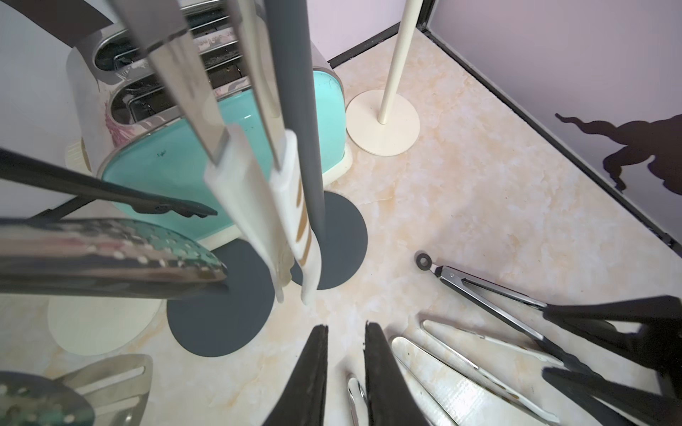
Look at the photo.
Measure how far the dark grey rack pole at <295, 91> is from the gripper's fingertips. 99 mm.
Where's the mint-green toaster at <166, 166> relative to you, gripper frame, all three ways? 142 mm to the left / 28 mm up / 121 mm forward.
